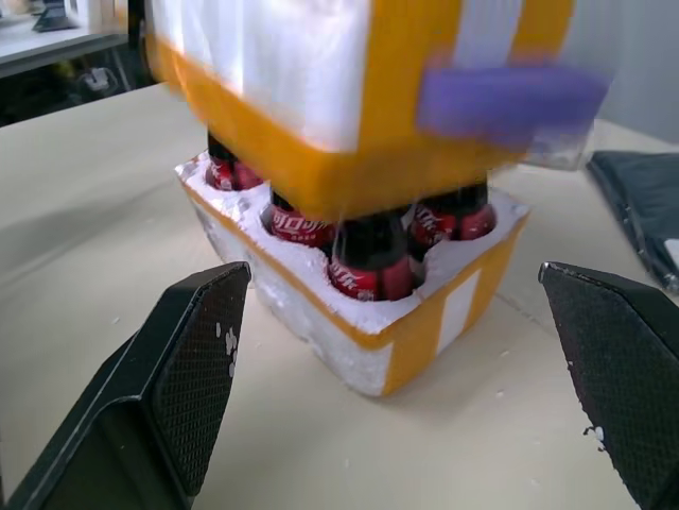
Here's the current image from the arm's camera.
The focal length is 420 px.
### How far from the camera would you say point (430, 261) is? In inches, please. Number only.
10.5

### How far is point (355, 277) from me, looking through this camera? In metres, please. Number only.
0.249

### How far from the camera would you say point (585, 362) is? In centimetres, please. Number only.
8.4

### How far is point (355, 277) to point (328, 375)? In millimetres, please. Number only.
108

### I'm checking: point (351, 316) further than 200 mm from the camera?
yep

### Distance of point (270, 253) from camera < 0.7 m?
yep

